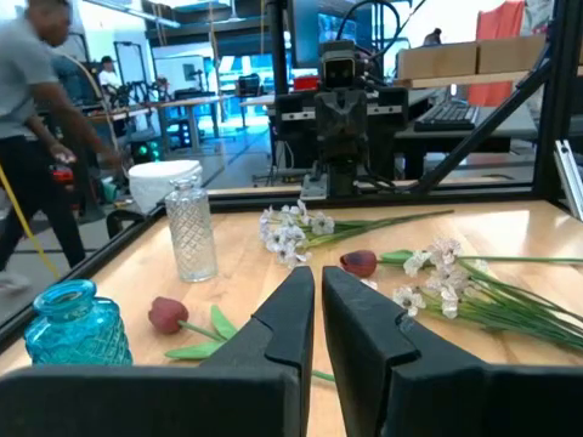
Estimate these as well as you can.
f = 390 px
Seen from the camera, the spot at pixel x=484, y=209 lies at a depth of 2.3 feet.
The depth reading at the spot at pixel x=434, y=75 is 9.2 feet.
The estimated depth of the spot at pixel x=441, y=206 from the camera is 2.4 feet.
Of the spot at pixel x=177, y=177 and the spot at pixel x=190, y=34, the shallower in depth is the spot at pixel x=177, y=177.
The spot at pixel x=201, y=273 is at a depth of 1.7 feet.
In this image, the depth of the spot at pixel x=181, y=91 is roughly 16.2 feet.
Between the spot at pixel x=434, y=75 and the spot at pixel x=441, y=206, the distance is 8.0 feet.
